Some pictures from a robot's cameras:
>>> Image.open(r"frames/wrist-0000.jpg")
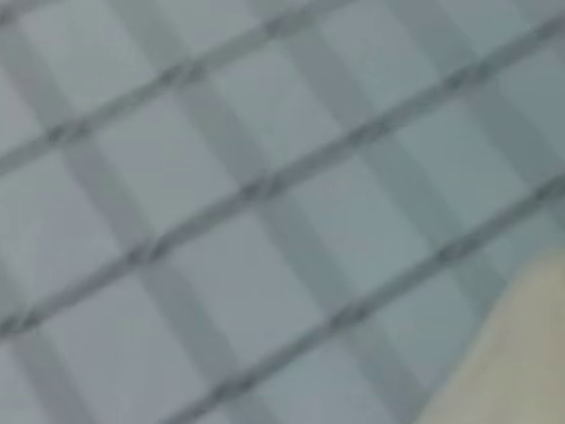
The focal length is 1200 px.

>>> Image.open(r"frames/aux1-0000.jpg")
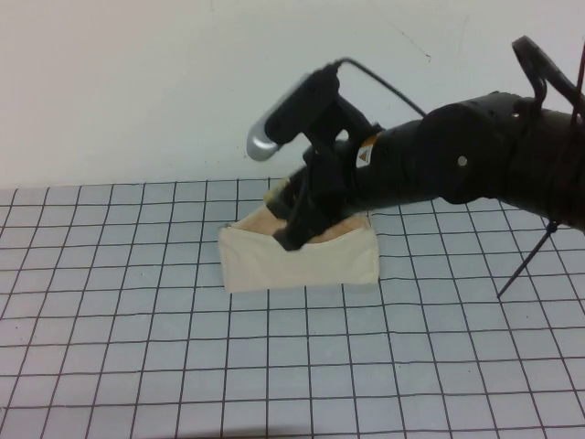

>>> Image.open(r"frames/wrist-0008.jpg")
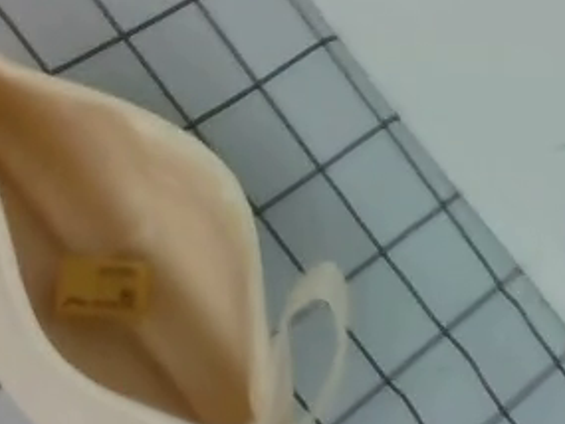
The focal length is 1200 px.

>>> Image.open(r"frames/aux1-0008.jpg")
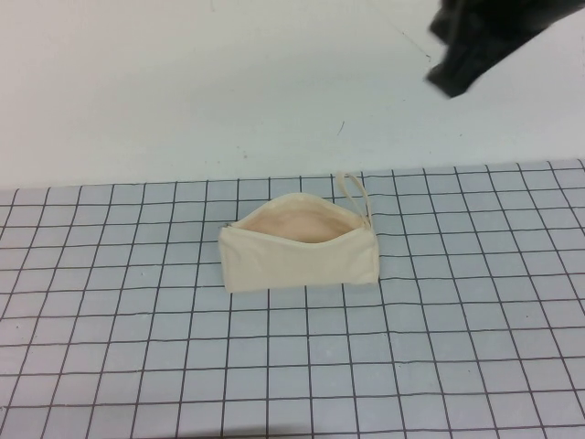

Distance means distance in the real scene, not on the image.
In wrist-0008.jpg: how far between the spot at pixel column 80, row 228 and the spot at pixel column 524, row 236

I'd say 211 mm.

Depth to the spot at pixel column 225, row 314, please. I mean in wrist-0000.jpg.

I'd say 359 mm.

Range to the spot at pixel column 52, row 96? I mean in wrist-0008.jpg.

414 mm.

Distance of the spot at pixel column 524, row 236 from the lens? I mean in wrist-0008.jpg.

Maybe 567 mm.

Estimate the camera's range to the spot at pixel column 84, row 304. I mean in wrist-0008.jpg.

The camera is 477 mm from the spot at pixel column 84, row 304.

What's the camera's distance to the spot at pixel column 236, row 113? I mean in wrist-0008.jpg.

I'd say 555 mm.

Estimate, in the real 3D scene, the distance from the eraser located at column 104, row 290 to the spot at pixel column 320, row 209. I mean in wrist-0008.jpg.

Close to 120 mm.

